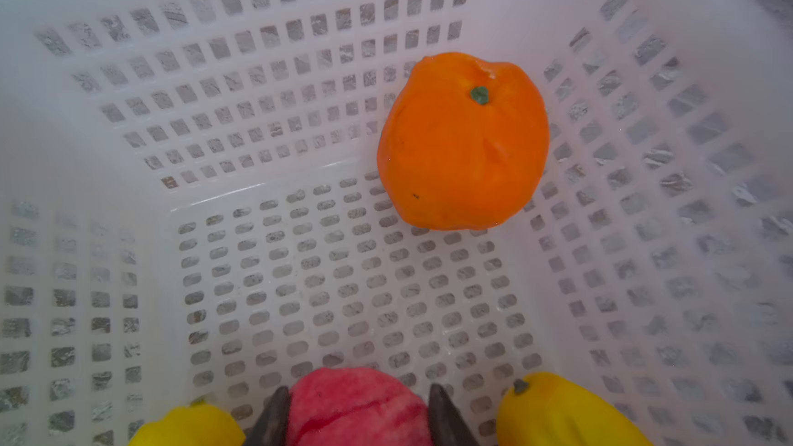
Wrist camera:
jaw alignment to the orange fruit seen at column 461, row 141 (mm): 41 right, 63 up
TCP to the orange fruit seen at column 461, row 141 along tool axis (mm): 55
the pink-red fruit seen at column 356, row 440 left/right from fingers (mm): 1 right
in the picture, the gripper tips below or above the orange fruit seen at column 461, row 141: below
